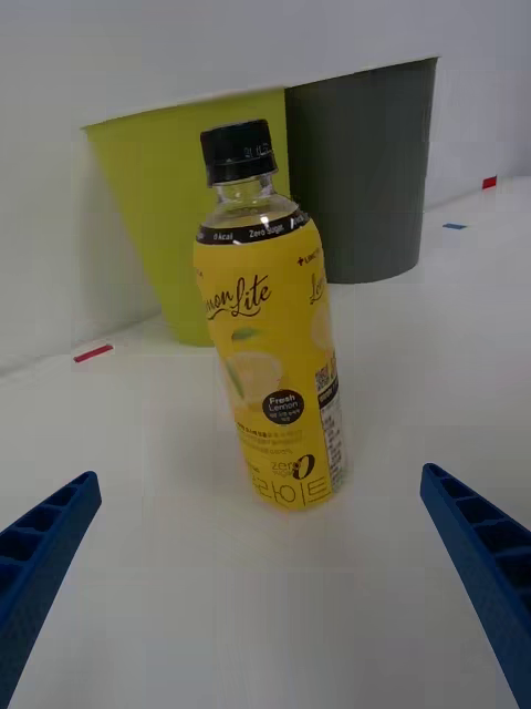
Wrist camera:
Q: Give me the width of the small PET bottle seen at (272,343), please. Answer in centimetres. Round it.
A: 6 centimetres
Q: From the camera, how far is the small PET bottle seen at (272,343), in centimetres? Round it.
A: 20 centimetres
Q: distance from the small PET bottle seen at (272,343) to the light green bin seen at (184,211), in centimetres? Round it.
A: 24 centimetres
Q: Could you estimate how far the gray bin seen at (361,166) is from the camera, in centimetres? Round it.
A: 48 centimetres
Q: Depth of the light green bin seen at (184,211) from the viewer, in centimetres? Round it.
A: 39 centimetres
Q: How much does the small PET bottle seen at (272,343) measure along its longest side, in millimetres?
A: 205 millimetres
